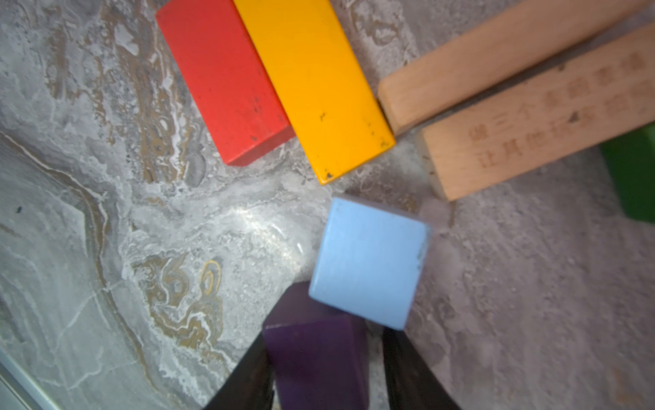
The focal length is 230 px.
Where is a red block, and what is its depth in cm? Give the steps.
Location: (205, 35)
Edge pixels: (190, 91), (259, 58)
Apparent size = sqrt((259 - 190)^2 + (91 - 58)^2) = 76 px
Actual size ≈ 3.0 cm
Distance = focal length * actual size / apparent size = 230 * 3.0 / 76 = 9.1 cm
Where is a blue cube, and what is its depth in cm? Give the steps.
Location: (374, 246)
Edge pixels: (320, 247), (419, 276)
Apparent size = sqrt((419 - 320)^2 + (276 - 247)^2) = 103 px
Actual size ≈ 2.9 cm
Distance = focal length * actual size / apparent size = 230 * 2.9 / 103 = 6.5 cm
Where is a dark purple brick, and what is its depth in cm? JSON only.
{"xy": [315, 338], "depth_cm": 7.0}
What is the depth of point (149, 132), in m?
0.109
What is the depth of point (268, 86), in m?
0.083
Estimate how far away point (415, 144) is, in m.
0.090
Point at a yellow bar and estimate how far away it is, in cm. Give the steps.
Location: (331, 106)
Edge pixels: (277, 93), (354, 56)
Apparent size = sqrt((354 - 277)^2 + (93 - 56)^2) = 85 px
Actual size ≈ 2.9 cm
Distance = focal length * actual size / apparent size = 230 * 2.9 / 85 = 7.8 cm
